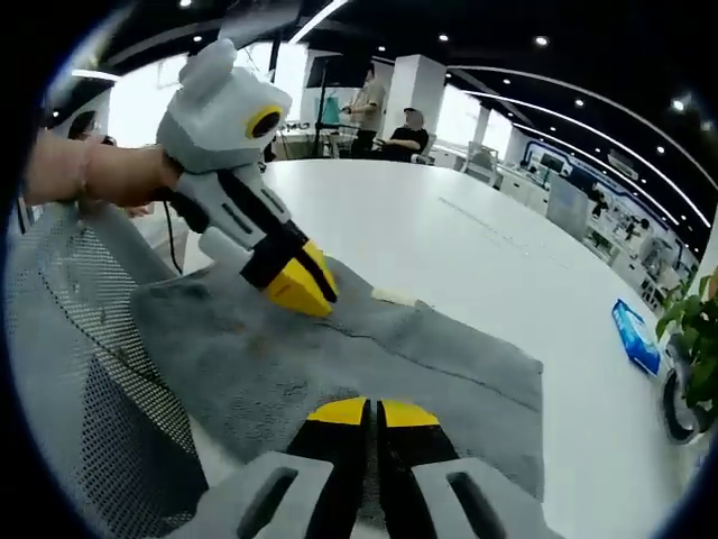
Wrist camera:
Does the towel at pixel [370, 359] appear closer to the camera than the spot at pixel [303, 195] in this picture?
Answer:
yes
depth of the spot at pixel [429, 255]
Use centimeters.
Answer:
31.6 cm
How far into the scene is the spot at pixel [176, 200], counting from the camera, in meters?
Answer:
0.103 m
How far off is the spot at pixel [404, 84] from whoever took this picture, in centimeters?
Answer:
258.6 cm
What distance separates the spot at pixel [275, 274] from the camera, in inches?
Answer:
5.5 in
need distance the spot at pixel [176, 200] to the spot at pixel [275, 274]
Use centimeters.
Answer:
8.4 cm
